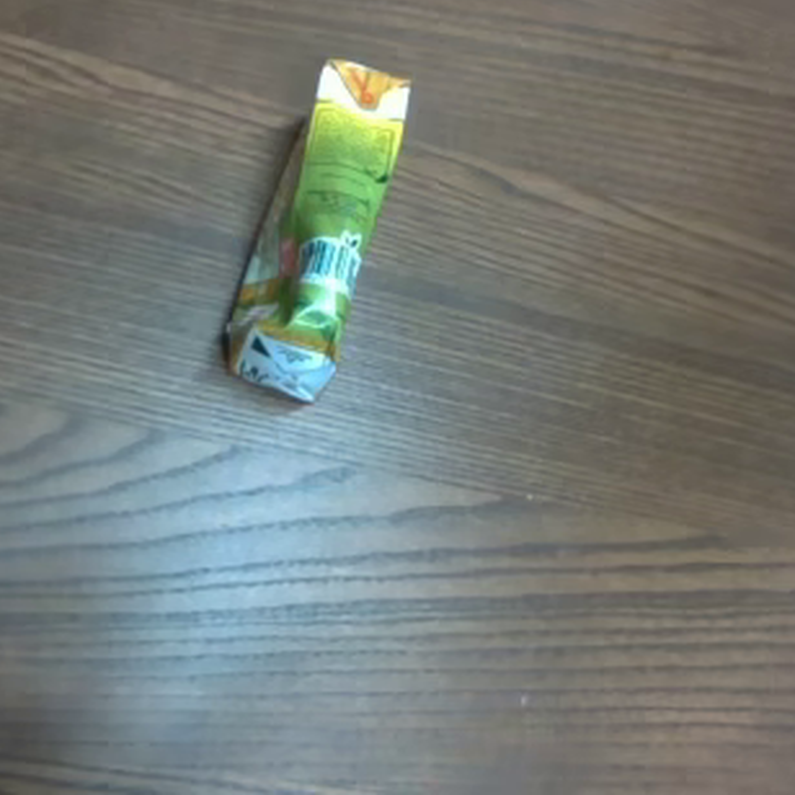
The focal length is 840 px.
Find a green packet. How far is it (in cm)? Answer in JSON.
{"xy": [290, 316], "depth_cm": 30.9}
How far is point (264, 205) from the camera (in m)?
0.375
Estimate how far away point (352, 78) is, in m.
0.346
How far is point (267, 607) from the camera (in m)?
0.326
